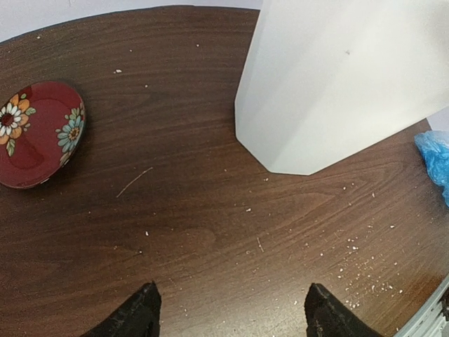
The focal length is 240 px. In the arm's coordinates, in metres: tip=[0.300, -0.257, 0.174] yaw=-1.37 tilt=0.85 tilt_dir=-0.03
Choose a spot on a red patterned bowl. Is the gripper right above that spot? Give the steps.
Red patterned bowl: at (43, 119)
Where the gripper would land: (194, 279)
Error right in the image ≈ -0.224 m
Error up in the image ≈ 0.174 m
Image right, in the arm's axes = (cos(yaw), sin(yaw)) = (cos(-1.37), sin(-1.37)) = (0.199, -0.980)
Image up, in the arm's axes = (-sin(yaw), cos(yaw)) = (0.980, 0.199)
Move = error right · image right + error up · image up = -0.224 · (0.199, -0.980) + 0.174 · (0.980, 0.199) = (0.126, 0.254) m
Target = tip + move = (0.300, -0.257) + (0.126, 0.254) = (0.426, -0.003) m
Distance to move = √(0.126² + 0.254²) = 0.284 m
Lined up (within 0.02 m)? 0.284 ≥ 0.02, so no
